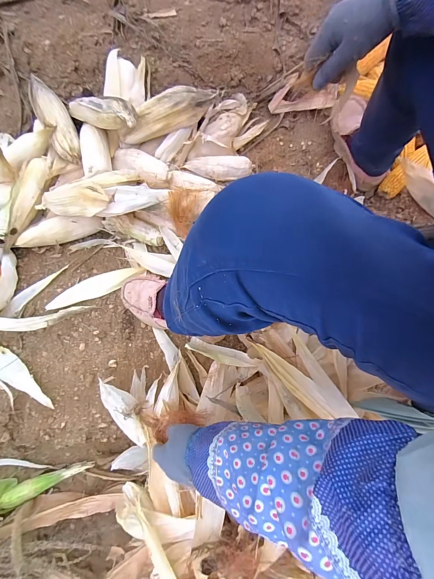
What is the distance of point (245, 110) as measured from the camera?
2.379ft

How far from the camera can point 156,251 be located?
26.46 inches

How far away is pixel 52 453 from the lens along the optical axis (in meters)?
0.65

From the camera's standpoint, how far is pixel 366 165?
642mm

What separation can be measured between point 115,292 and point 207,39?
2.190ft

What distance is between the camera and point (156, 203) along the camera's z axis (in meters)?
0.59

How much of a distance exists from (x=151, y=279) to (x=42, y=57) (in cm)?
63.5

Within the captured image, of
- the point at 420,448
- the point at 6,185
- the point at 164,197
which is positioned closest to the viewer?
the point at 420,448

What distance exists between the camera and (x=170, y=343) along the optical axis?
1.956ft

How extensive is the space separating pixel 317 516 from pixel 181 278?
0.21m

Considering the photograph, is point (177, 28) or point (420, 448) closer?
point (420, 448)

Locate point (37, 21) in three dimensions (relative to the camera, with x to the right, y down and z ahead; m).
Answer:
(-0.512, -0.766, 0.801)

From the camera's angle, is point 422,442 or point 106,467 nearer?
point 422,442

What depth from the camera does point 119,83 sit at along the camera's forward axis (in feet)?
2.13

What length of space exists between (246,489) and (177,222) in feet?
1.66

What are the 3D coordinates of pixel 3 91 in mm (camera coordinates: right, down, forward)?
(-532, -493, 698)

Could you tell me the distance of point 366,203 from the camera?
2.322ft

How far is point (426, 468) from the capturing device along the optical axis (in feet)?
0.50

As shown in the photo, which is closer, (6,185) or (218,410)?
(218,410)

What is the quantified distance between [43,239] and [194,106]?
0.46 meters

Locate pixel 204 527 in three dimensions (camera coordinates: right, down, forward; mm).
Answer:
(-21, 397, 468)

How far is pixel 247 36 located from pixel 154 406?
2.912 ft

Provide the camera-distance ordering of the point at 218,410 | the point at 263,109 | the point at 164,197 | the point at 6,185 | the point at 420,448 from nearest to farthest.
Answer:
the point at 420,448
the point at 218,410
the point at 164,197
the point at 6,185
the point at 263,109
